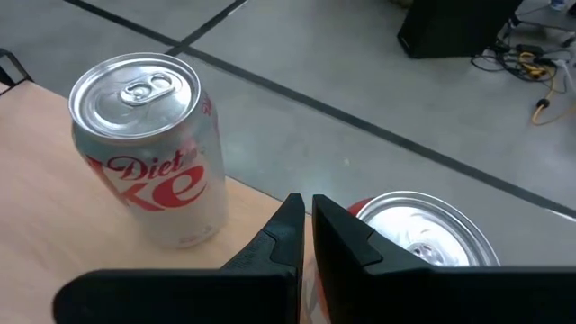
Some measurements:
distance camera to pixel 270,226 ... 0.08 m
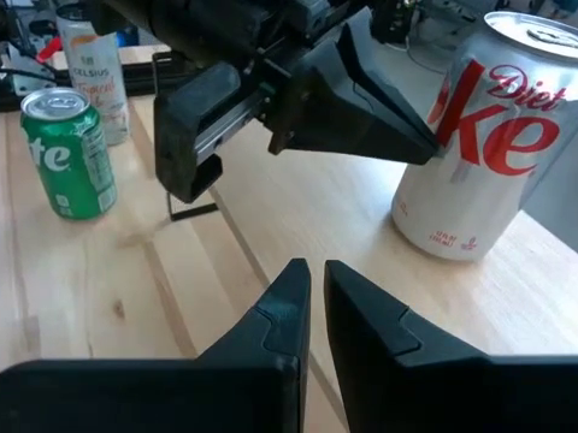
distance camera to pixel 100,326 ... 0.33 m
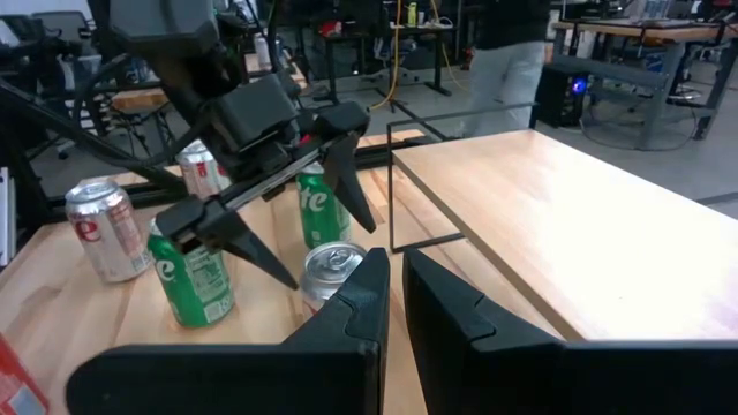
distance camera to pixel 581,133 ... 3.23 m
